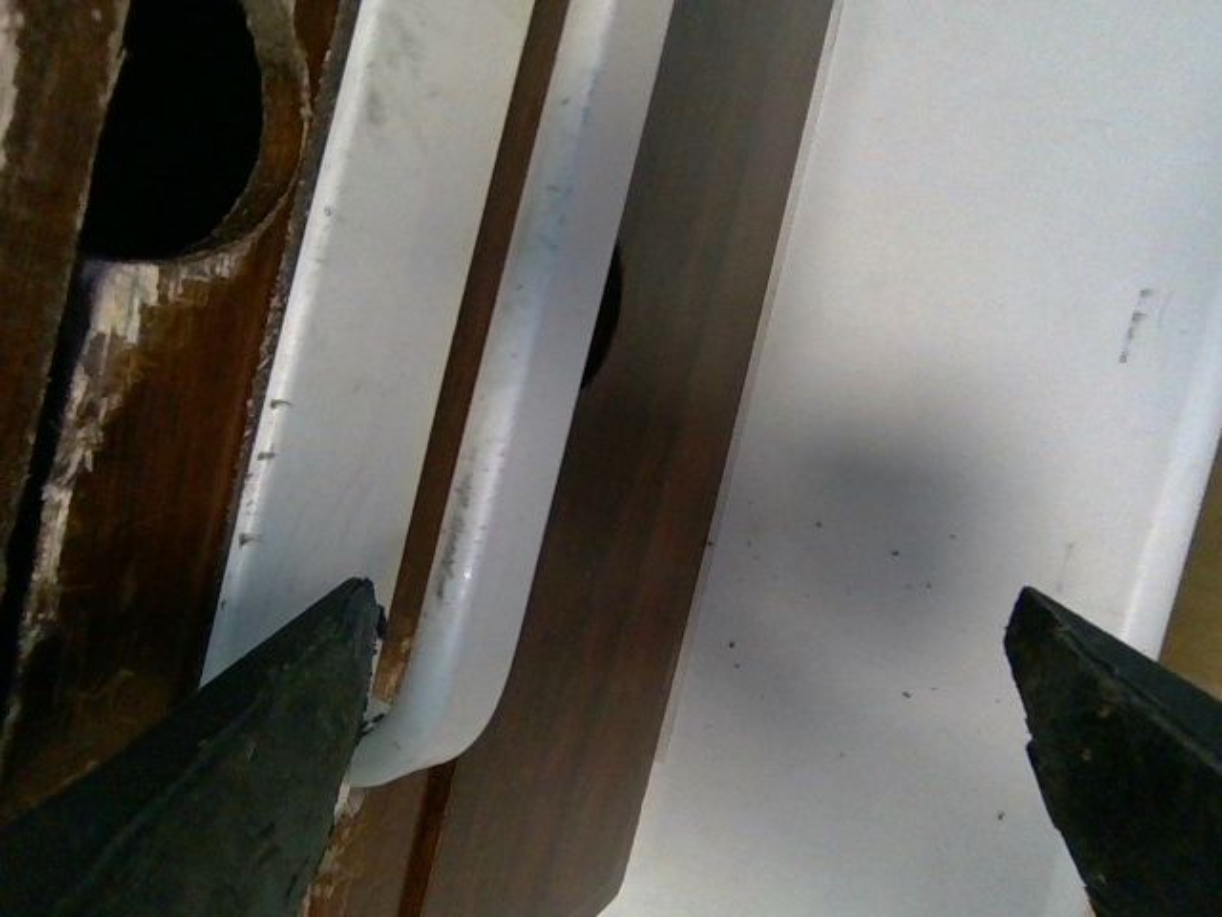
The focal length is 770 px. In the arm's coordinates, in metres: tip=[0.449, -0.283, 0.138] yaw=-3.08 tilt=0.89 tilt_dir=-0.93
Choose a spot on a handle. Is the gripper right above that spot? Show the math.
Handle: pixel (480, 440)
Where the gripper would land: (911, 615)
Offset right in the image ~ -0.015 m
Offset up in the image ~ 0.019 m
Image right, in the arm's axes = (cos(yaw), sin(yaw)) = (cos(-3.08), sin(-3.08)) = (-0.998, -0.062)
Image up, in the arm's axes = (-sin(yaw), cos(yaw)) = (0.062, -0.998)
Move = offset right * image right + offset up * image up = -0.015 * (-0.998, -0.062) + 0.019 * (0.062, -0.998) = (0.016, -0.018) m
Goal = tip + move = (0.449, -0.283) + (0.016, -0.018) = (0.465, -0.301) m
Length of the move = sqrt(0.016**2 + (-0.018)**2) = 0.024 m
Lined up (within 0.02 m)? 0.024 >= 0.02, so no
